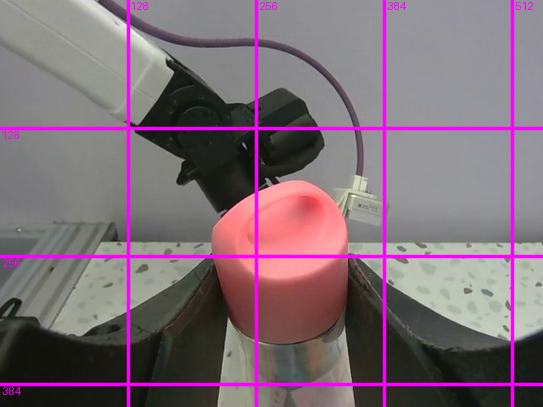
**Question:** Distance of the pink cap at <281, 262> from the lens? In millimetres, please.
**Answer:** 100 mm

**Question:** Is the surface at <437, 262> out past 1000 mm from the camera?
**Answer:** No

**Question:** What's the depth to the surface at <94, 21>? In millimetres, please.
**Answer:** 233 mm

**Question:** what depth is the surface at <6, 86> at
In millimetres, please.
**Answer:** 497 mm

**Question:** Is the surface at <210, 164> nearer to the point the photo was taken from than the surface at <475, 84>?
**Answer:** Yes

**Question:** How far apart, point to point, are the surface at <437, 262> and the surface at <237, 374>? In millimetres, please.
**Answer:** 332 mm

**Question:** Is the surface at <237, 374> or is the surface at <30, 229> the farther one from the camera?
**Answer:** The surface at <30, 229>

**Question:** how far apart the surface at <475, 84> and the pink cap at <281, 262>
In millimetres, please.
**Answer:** 496 mm

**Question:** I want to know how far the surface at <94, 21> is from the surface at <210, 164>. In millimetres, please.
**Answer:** 122 mm

